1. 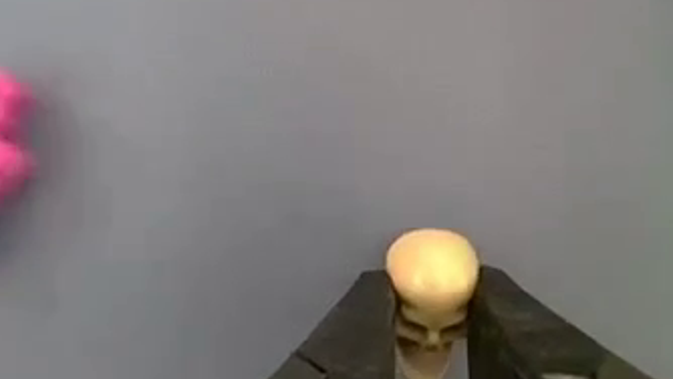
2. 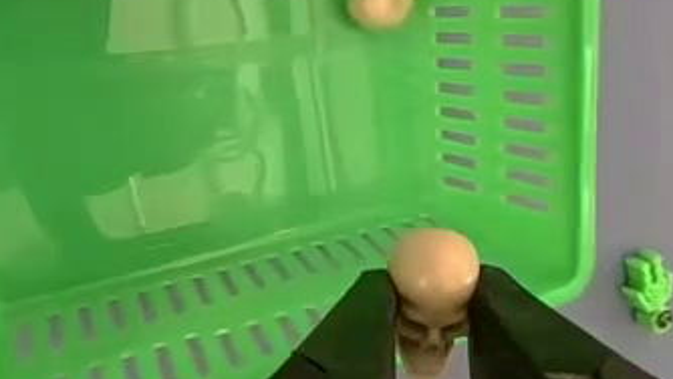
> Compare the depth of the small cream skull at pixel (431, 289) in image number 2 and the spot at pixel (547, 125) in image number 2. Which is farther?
My answer is the spot at pixel (547, 125) in image number 2.
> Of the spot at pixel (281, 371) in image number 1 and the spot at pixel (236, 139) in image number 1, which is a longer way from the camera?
I think the spot at pixel (236, 139) in image number 1.
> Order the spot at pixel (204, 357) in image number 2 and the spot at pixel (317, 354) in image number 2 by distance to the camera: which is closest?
the spot at pixel (317, 354) in image number 2
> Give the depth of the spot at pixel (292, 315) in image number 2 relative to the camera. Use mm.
It's about 157 millimeters away.
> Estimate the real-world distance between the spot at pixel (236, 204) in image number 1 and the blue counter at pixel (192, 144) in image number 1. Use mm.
13 millimeters or so.
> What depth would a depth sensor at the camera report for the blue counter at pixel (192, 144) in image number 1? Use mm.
Roughly 117 millimeters from the viewpoint.
